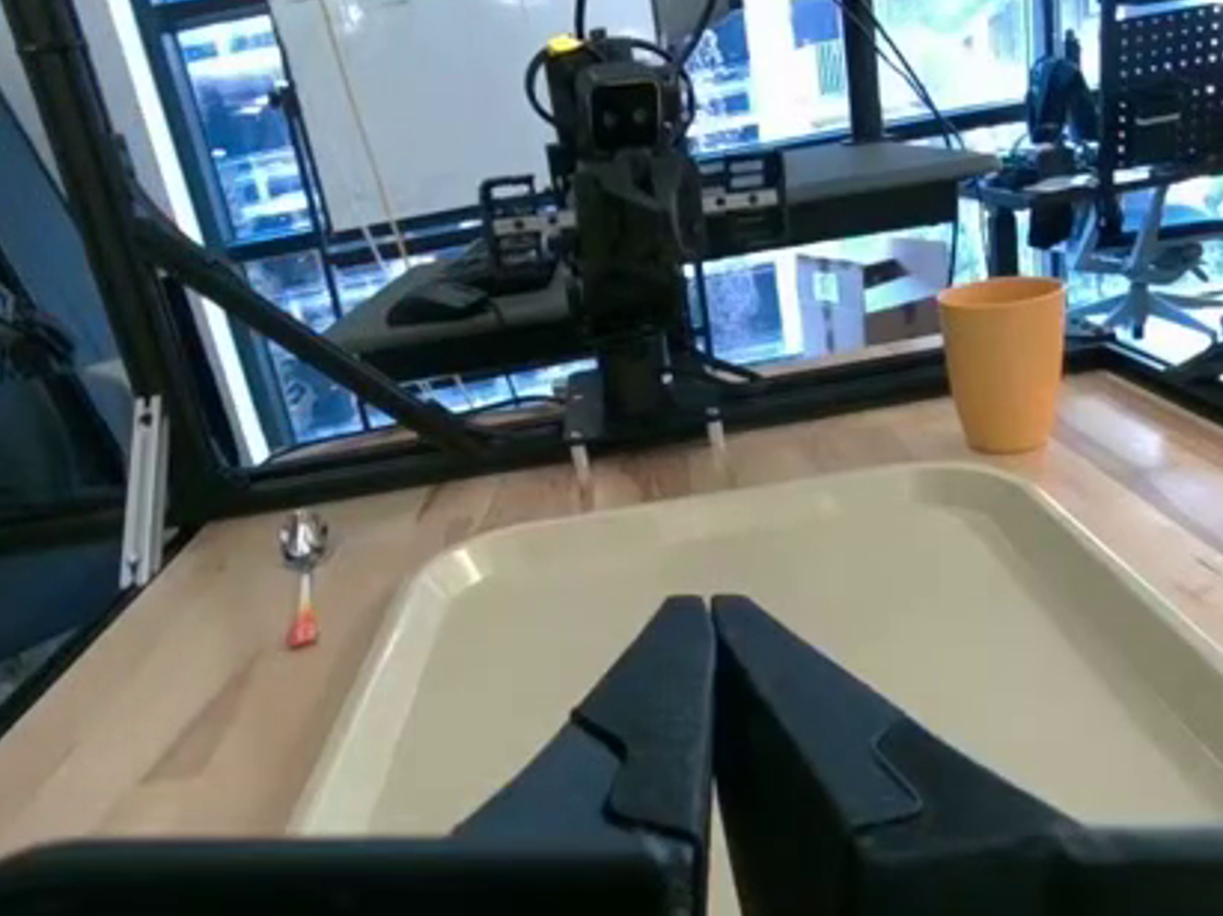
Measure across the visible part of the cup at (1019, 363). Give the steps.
Real size ~ 6.9 cm
Edge pixels: (952, 373), (1061, 358)
Apparent size = sqrt((1061 - 952)**2 + (373 - 358)**2) = 110 px
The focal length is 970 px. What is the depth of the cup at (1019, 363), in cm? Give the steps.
Distance from the camera = focal length * real size / apparent size = 970 * 6.9 / 110 = 60.8 cm
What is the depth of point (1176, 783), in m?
0.335
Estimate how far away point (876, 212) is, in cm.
105.8
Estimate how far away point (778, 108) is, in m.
3.428
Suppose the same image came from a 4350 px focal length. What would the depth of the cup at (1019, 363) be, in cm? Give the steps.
Distance from the camera = focal length * real size / apparent size = 4350 * 6.9 / 110 = 272.9 cm
